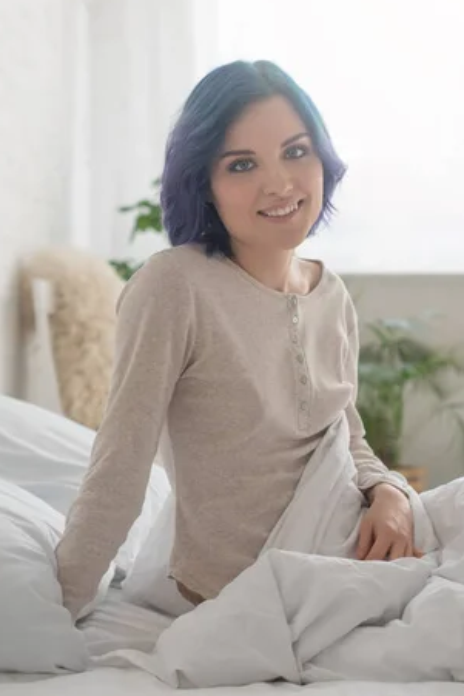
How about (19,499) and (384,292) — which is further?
(384,292)

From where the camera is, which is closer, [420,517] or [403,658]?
[403,658]

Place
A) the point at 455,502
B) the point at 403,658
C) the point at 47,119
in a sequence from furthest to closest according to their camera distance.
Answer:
the point at 47,119, the point at 455,502, the point at 403,658

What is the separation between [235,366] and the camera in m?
1.57

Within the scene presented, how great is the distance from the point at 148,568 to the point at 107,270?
2.02 m

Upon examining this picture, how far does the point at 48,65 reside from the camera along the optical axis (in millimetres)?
3861

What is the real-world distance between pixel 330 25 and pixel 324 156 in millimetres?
2697

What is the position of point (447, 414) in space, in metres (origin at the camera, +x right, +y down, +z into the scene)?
(0.69, 0.21, 4.25)

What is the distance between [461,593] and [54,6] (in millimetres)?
2999

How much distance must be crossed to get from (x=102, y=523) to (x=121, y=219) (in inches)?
115

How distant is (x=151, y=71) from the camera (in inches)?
168

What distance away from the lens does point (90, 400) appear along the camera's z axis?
11.4 ft

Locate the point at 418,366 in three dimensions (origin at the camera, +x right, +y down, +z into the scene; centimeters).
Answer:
(56, 6, 401)

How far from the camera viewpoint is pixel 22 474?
205 cm

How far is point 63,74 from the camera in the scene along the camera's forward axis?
13.4 ft

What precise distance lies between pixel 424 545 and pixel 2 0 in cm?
218

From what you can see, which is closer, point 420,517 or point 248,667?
point 248,667

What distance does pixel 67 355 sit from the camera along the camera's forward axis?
349 centimetres

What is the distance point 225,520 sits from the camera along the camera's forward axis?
5.16 ft

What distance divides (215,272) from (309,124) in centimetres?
23

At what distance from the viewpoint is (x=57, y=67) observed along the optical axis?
3999 millimetres

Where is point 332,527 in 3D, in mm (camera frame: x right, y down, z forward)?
(119, 212, 1576)

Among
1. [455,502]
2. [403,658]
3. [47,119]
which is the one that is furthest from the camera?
[47,119]
